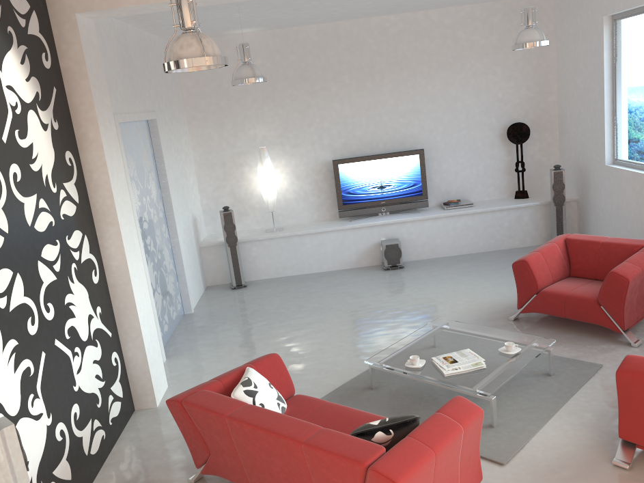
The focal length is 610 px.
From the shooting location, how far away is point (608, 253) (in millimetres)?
5978

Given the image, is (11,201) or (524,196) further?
(524,196)

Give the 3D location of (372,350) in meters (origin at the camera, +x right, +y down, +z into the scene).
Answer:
(0.50, 1.07, 5.97)

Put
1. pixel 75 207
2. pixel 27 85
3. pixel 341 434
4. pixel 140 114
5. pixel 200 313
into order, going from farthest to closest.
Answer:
pixel 200 313, pixel 140 114, pixel 75 207, pixel 27 85, pixel 341 434

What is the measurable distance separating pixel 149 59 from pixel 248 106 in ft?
6.32

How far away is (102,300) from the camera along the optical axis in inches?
194

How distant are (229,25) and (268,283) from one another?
3505mm

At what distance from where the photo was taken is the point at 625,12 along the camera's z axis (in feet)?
22.9

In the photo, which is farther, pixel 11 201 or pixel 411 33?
pixel 411 33

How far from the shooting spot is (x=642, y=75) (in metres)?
6.85

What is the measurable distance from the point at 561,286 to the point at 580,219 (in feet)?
10.4

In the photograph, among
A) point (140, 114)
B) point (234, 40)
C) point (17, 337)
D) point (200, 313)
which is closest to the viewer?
point (17, 337)

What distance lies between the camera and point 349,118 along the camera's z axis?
9.03 meters

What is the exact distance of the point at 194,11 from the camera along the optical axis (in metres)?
3.47

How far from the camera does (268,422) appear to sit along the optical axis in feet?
11.1

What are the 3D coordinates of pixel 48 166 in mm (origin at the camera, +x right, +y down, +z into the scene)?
(-1923, -528, 4281)

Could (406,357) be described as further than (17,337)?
Yes

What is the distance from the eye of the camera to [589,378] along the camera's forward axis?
486cm

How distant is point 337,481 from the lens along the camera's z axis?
307cm

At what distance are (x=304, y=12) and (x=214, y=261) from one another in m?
3.67

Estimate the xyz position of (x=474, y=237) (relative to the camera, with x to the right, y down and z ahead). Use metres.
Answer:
(2.24, -0.06, 8.85)

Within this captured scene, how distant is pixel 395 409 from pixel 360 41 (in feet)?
19.1

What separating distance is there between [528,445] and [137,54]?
223 inches
